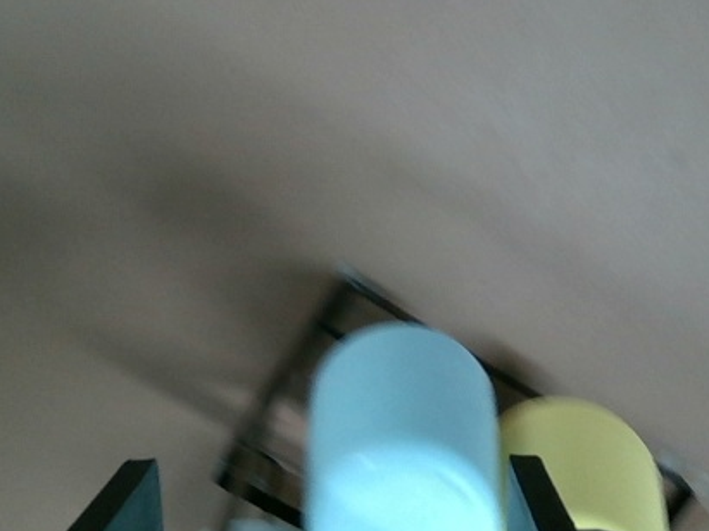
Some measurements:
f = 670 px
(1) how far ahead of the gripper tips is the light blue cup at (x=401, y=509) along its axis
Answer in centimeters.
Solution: 2.6 cm.
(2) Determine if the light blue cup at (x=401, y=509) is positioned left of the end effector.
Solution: No.
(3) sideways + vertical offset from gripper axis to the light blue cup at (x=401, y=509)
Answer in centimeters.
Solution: 1.7 cm to the right and 2.2 cm down.
